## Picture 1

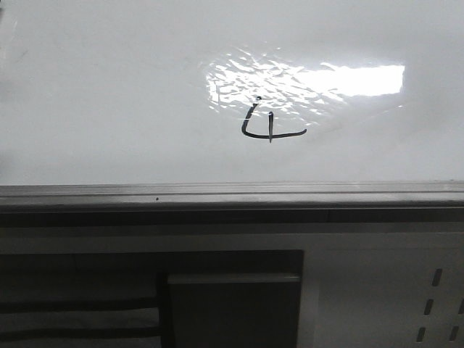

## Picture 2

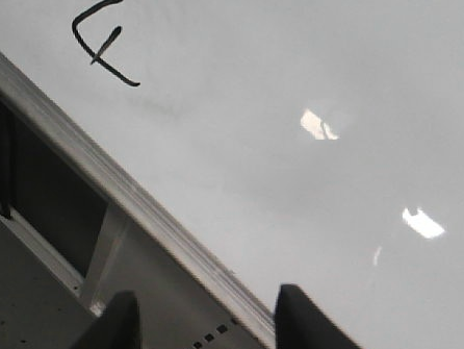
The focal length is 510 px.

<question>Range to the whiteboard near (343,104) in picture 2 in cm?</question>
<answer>approx. 27.9 centimetres</answer>
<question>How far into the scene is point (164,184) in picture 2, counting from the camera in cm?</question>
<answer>approx. 31.3 centimetres</answer>
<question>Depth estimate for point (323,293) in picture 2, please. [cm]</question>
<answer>approx. 29.7 centimetres</answer>
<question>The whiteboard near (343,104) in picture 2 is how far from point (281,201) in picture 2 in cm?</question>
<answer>approx. 6.4 centimetres</answer>
